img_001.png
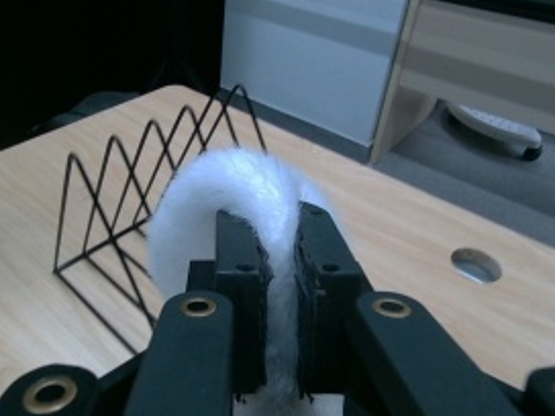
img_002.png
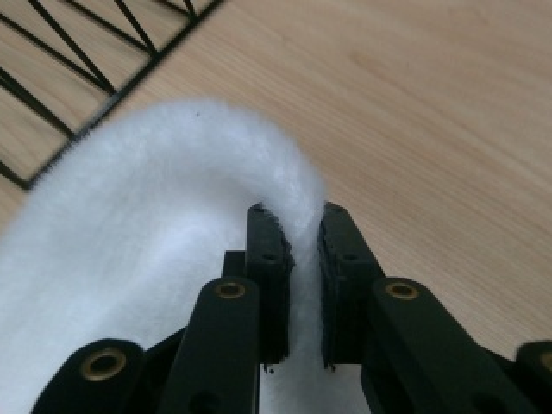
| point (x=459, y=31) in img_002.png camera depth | 200 millimetres |
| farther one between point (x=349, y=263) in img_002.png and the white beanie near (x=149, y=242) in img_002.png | The white beanie near (x=149, y=242) in img_002.png |
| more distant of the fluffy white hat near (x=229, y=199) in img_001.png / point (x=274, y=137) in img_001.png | Point (x=274, y=137) in img_001.png |
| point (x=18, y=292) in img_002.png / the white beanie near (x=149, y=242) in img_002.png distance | 56 millimetres |
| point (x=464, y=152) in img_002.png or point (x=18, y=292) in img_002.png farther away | Point (x=464, y=152) in img_002.png |
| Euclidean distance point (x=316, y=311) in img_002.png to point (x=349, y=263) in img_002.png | 23 millimetres |
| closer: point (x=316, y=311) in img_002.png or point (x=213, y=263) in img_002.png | Point (x=316, y=311) in img_002.png |
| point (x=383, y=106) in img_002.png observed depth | 185 millimetres |
